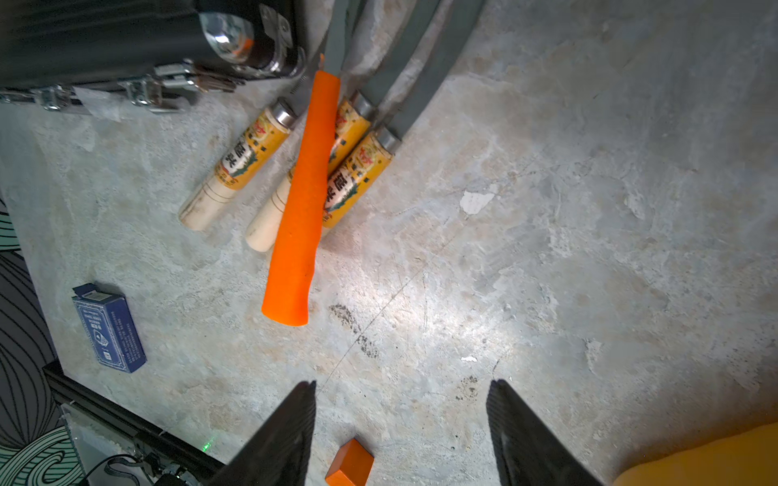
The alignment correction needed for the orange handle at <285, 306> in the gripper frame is 7.2cm left and 2.5cm down.
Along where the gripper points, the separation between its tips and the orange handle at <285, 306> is 7.5cm.
